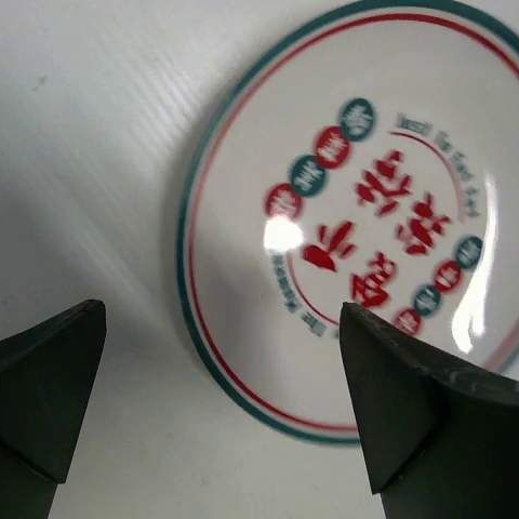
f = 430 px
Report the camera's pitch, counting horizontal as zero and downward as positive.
68 deg
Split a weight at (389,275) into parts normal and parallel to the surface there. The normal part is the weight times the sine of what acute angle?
89 deg
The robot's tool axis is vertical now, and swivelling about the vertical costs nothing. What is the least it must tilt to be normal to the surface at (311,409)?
42 deg
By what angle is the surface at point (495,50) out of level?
21 deg
